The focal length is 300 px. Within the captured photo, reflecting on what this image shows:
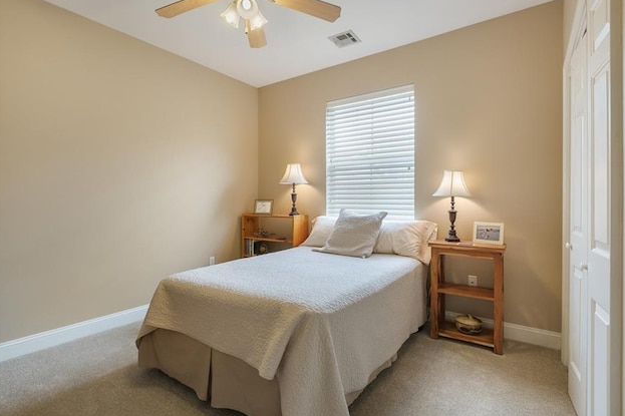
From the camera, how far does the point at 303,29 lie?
2783 millimetres

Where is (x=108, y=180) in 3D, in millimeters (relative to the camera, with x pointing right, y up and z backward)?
(-1870, 250, -2785)

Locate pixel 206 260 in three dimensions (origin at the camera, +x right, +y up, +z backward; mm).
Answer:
(-1279, -627, -3653)

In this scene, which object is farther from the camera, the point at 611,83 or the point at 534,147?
the point at 534,147

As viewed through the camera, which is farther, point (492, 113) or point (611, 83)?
point (492, 113)

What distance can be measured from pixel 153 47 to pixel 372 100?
2358mm

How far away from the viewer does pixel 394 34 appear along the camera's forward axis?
287 cm

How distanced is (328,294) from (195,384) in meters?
0.99

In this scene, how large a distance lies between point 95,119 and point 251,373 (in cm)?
255

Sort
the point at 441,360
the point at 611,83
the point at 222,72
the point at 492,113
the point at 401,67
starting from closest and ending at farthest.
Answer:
the point at 611,83
the point at 441,360
the point at 492,113
the point at 401,67
the point at 222,72

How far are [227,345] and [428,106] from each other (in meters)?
2.71

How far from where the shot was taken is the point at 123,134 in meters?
2.88

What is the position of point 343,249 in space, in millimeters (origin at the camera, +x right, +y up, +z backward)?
(286, -375, -2767)

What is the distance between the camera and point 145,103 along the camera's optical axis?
3.05m

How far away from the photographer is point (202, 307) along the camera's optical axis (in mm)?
1755

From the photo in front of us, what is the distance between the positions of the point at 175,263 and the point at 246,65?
7.91ft

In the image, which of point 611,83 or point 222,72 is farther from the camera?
point 222,72

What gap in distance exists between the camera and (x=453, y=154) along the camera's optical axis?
2.84 m

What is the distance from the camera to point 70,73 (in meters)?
2.53

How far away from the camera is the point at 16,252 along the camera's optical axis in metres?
2.29

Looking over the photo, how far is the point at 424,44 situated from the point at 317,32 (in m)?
1.07

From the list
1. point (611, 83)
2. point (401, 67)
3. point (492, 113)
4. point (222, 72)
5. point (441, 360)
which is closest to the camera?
point (611, 83)

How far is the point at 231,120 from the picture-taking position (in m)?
3.91
